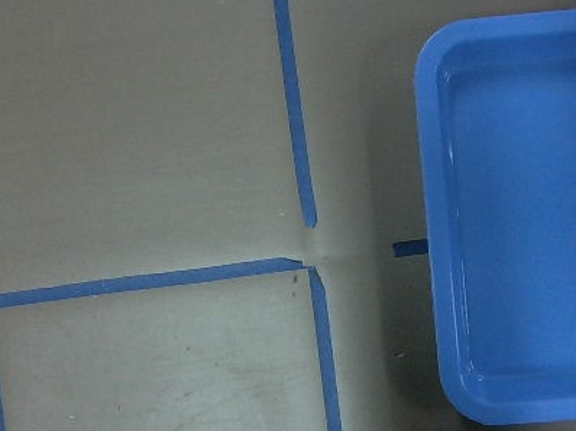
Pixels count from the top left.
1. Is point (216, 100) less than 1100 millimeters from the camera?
Yes
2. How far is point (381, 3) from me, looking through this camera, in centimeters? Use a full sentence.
Point (381, 3) is at a depth of 46 centimeters.
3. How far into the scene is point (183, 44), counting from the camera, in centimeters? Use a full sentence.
Point (183, 44) is at a depth of 48 centimeters.
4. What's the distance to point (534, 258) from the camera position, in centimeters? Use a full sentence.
The distance from the camera to point (534, 258) is 45 centimeters.
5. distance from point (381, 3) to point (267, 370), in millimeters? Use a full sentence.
distance from point (381, 3) to point (267, 370) is roughly 269 millimeters
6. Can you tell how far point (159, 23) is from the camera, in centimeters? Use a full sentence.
Measured from the camera, point (159, 23) is 48 centimeters away.
